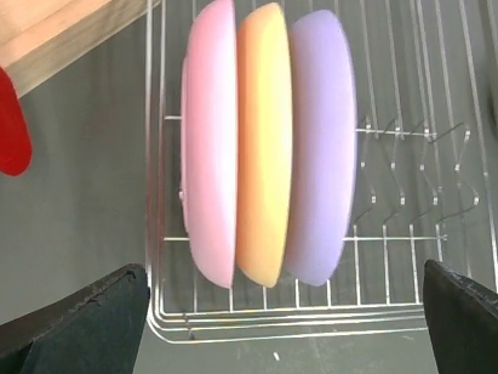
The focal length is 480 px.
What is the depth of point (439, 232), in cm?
50.4
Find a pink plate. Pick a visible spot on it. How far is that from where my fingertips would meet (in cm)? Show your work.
Where the fingertips would meet: pixel (283, 273), depth ~ 14.9 cm
Pink plate: pixel (210, 119), depth ~ 24.6 cm
Forward = object depth - fingertip depth = 24.6 - 14.9 = 9.7 cm
Right of the fingertips ~ -3.7 cm
Down from the fingertips ~ -6.7 cm
Total distance = sqrt(forward**2 + right**2 + down**2) = sqrt(9.7**2 + (-3.7)**2 + (-6.7)**2) = 12.4 cm
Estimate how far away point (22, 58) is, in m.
0.373
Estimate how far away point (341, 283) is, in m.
0.459
